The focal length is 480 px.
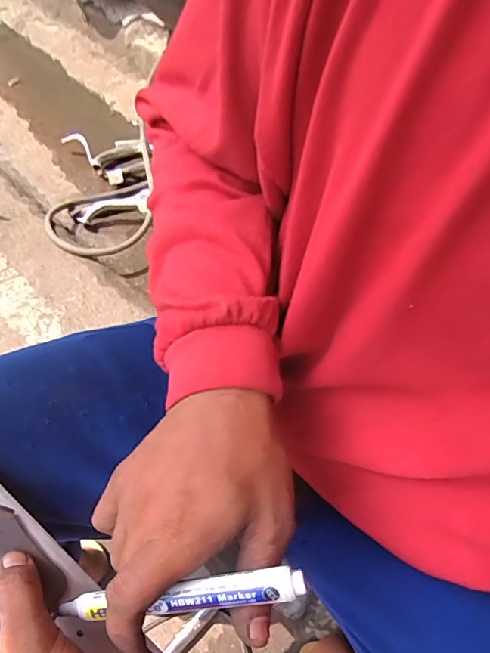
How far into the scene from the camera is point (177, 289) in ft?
0.993

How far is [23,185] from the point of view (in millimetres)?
1235

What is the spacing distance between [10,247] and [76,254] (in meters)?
0.145

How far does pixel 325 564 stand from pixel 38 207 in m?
1.054

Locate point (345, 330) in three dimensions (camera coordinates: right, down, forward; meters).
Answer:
(0.046, 0.008, 0.264)

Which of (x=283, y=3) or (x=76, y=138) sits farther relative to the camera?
(x=76, y=138)

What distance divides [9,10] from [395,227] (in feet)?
6.079

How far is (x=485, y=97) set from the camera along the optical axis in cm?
19.8

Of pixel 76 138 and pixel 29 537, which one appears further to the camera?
pixel 76 138

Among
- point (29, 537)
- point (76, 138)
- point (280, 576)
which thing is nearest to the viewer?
point (280, 576)

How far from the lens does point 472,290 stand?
8.91 inches

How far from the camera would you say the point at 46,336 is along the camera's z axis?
0.885 meters

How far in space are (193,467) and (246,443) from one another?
1.19 inches

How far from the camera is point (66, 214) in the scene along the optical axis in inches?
46.93

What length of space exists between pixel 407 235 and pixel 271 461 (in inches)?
4.29

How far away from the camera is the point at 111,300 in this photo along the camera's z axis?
96.8 centimetres

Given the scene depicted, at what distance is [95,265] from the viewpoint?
3.376 ft

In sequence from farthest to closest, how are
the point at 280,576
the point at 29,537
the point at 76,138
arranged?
the point at 76,138, the point at 29,537, the point at 280,576

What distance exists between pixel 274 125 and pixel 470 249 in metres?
0.106

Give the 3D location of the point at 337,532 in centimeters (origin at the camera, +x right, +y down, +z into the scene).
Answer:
(6.9, 15.7, 35.5)

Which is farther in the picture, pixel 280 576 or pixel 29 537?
pixel 29 537

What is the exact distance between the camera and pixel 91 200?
118.6cm

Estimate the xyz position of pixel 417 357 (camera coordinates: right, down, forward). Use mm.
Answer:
(80, 21, 264)
